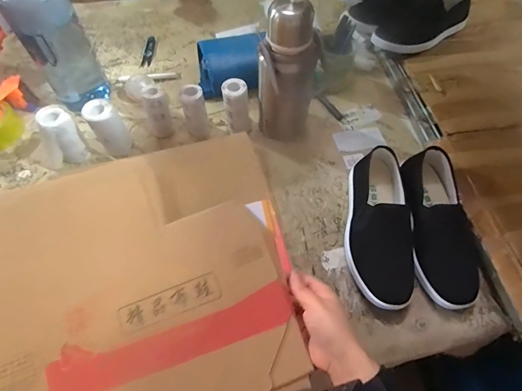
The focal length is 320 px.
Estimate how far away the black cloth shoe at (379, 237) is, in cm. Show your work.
Edges: (377, 146), (386, 310)
Actual size across the view ~ 26.4 cm
Apparent size = sqrt((386 - 377)**2 + (310 - 146)**2) = 164 px
Depth = focal length * actual size / apparent size = 320 * 26.4 / 164 = 51.5 cm
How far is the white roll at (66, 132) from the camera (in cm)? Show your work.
Edges: (51, 105), (72, 163)
Actual size across the view ~ 11.6 cm
Apparent size = sqrt((72 - 51)**2 + (163 - 105)**2) = 62 px
Depth = focal length * actual size / apparent size = 320 * 11.6 / 62 = 59.9 cm
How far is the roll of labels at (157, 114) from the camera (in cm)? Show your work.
Edges: (152, 85), (163, 138)
Actual size across the view ~ 10.3 cm
Apparent size = sqrt((163 - 152)**2 + (138 - 85)**2) = 54 px
Depth = focal length * actual size / apparent size = 320 * 10.3 / 54 = 61.0 cm
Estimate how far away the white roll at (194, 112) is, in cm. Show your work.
Edges: (188, 84), (202, 140)
Actual size across the view ~ 11.1 cm
Apparent size = sqrt((202 - 188)**2 + (140 - 84)**2) = 58 px
Depth = focal length * actual size / apparent size = 320 * 11.1 / 58 = 61.2 cm
